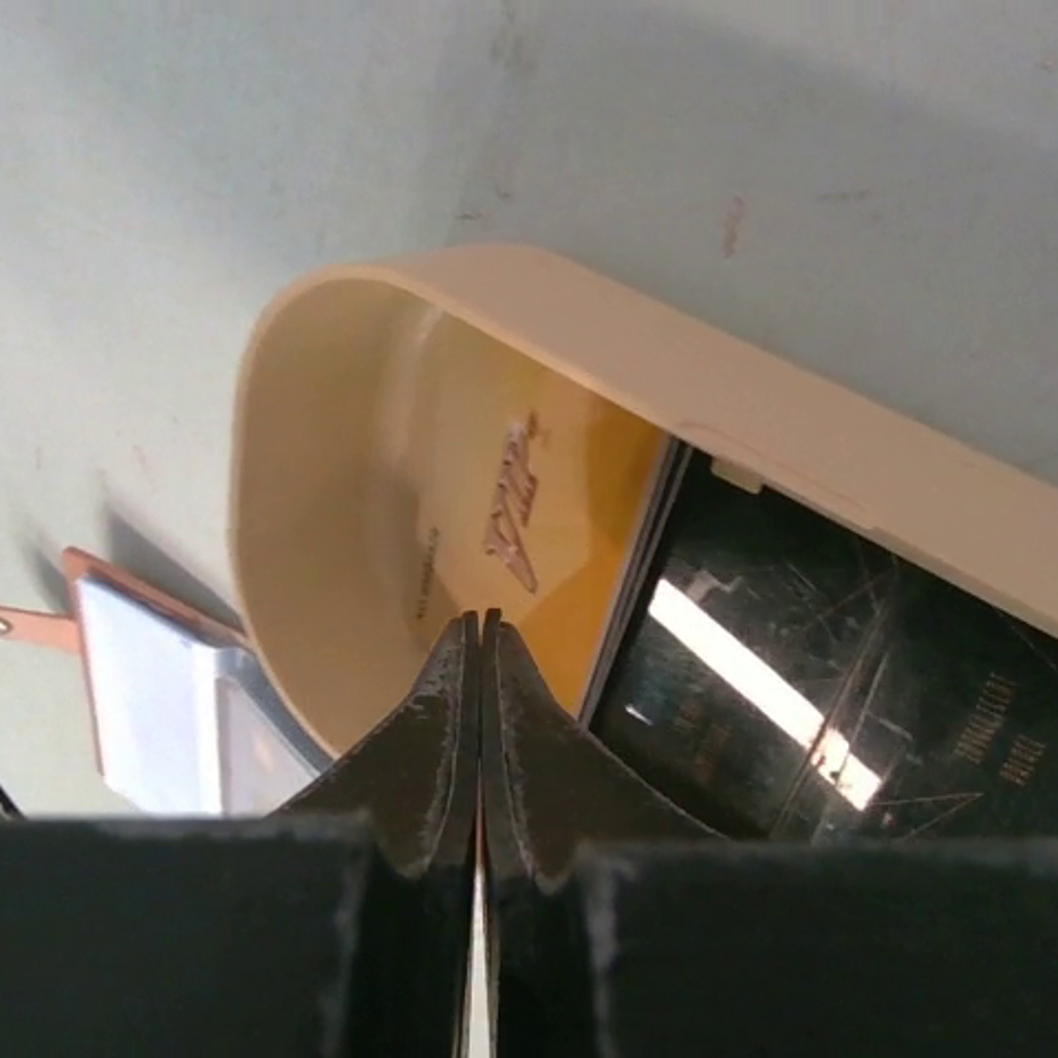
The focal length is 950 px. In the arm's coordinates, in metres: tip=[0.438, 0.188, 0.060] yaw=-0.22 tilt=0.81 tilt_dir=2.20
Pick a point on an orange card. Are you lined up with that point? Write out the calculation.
Orange card: pixel (541, 508)
Where the gripper would land if it went straight down: (588, 571)
Gap right in the picture ≈ -0.012 m
Gap up in the picture ≈ 0.009 m
Picture right, in the arm's axes = (cos(yaw), sin(yaw)) = (cos(-0.22), sin(-0.22)) = (0.976, -0.218)
Picture up, in the arm's axes = (-sin(yaw), cos(yaw)) = (0.218, 0.976)
Move = gap right × picture right + gap up × picture up = -0.012 × (0.976, -0.218) + 0.009 × (0.218, 0.976) = (-0.010, 0.011) m
Target = tip + move = (0.438, 0.188) + (-0.010, 0.011) = (0.428, 0.199) m
Distance to move = √((-0.010)² + 0.011²) = 0.015 m
Lined up (within 0.02 m)? 0.015 < 0.02, so yes
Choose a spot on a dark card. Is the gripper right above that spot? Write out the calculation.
Dark card: pixel (915, 730)
Where the gripper would land if it went straight down: (588, 571)
Gap right in the picture ≈ 0.060 m
Gap up in the picture ≈ -0.005 m
Picture right, in the arm's axes = (cos(yaw), sin(yaw)) = (cos(-0.22), sin(-0.22)) = (0.976, -0.218)
Picture up, in the arm's axes = (-sin(yaw), cos(yaw)) = (0.218, 0.976)
Move = gap right × picture right + gap up × picture up = 0.060 × (0.976, -0.218) + (-0.005) × (0.218, 0.976) = (0.057, -0.018) m
Target = tip + move = (0.438, 0.188) + (0.057, -0.018) = (0.495, 0.170) m
Distance to move = √(0.057² + (-0.018)²) = 0.060 m
Lined up (within 0.02 m)? 0.060 ≥ 0.02, so no
